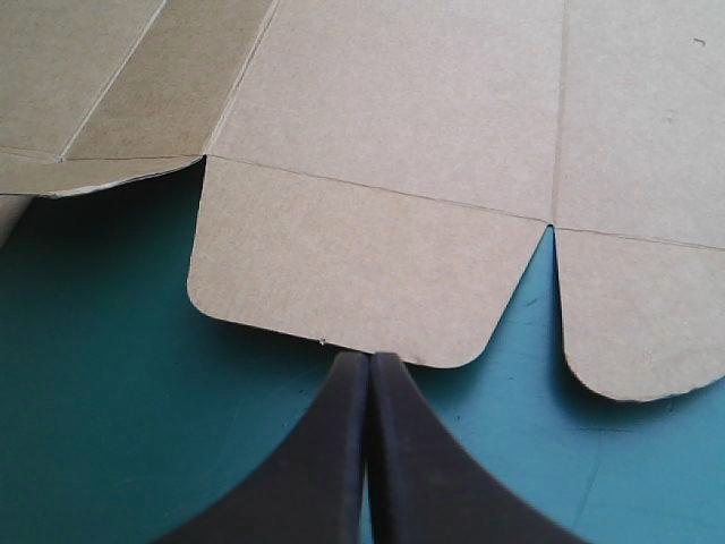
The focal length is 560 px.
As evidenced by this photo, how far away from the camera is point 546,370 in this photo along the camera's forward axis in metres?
0.251

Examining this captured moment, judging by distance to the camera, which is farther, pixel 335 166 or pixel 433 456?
pixel 335 166

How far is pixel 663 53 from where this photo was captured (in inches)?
13.38

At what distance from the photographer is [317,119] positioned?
34.0 centimetres

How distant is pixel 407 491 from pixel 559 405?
0.193 m

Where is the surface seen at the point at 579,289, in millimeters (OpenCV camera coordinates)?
(102, 21, 264)

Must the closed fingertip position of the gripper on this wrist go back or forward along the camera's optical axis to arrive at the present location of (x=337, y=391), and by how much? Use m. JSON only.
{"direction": "back", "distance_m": 0.024}

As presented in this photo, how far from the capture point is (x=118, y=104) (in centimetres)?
36.2

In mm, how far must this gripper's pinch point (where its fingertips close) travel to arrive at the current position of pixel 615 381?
160

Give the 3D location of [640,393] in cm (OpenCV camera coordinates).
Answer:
(11.6, 6.2, 23.5)

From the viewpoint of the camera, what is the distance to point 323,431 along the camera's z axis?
8.6 cm

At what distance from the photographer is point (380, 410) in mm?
94

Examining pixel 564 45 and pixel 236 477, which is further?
pixel 564 45

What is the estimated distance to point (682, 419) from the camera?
234mm

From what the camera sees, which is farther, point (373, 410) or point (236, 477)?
point (236, 477)

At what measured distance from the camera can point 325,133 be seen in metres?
0.333

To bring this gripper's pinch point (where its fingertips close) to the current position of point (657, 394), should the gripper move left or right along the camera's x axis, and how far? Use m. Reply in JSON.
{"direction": "right", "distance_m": 0.122}

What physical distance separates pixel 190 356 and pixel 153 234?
80mm

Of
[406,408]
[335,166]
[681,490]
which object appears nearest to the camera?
[406,408]

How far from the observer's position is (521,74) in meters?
0.343

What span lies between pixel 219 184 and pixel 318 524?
0.903ft

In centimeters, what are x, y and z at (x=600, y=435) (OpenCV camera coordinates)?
(9.9, 7.9, 23.4)

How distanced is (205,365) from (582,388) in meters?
0.173

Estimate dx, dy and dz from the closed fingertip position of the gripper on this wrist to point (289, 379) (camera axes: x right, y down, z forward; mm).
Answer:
(-35, 30, 140)

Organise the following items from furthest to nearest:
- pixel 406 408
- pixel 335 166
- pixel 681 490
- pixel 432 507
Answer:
pixel 335 166
pixel 681 490
pixel 406 408
pixel 432 507

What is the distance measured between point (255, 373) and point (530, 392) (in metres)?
0.126

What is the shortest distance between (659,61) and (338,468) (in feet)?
1.136
